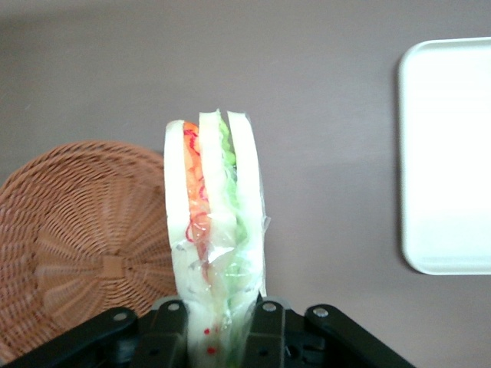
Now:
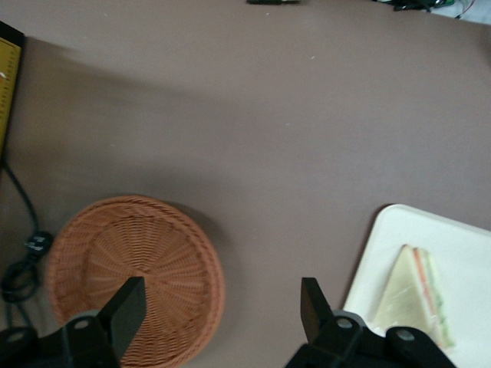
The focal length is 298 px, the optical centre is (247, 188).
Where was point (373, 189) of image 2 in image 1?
[380, 40]
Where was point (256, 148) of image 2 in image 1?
[210, 43]
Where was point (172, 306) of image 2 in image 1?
[166, 291]
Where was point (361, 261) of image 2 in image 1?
[401, 139]
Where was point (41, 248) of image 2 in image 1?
out of view
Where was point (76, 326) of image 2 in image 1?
on the gripper
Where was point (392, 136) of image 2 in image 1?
out of view
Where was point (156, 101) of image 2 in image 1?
[65, 31]
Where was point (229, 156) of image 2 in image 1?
[179, 65]
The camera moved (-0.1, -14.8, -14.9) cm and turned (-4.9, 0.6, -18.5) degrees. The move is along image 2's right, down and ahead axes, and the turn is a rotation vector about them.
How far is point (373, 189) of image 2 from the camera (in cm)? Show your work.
Match in image 1: (380, 40)
Lens distortion: small
Without the rotation = (380, 40) rotated by (4.9, -0.6, 18.5) degrees = (427, 60)
Shift in y = 60 − 189 = -129 px
Pixels from centre = 60 − 188 = -128 px
Depth = (focal length × move down − pixels from centre × move ahead) / shift = (298 × (-14.8) − (-128) × (-14.9)) / (-129) = (-4410.4 − 1907.2) / (-129) = -6317.6 / (-129) = 49.0 cm
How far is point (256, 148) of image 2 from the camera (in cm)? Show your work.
Match in image 1: (210, 43)
Lens distortion: small
Without the rotation = (210, 43) rotated by (4.9, -0.6, 18.5) degrees = (260, 5)
Shift in y = 5 − 148 = -143 px
Pixels from centre = 5 − 188 = -183 px
Depth = (focal length × move down − pixels from centre × move ahead) / shift = (298 × (-14.8) − (-183) × (-14.9)) / (-143) = (-4410.4 − 2726.7) / (-143) = -7137.1 / (-143) = 49.9 cm
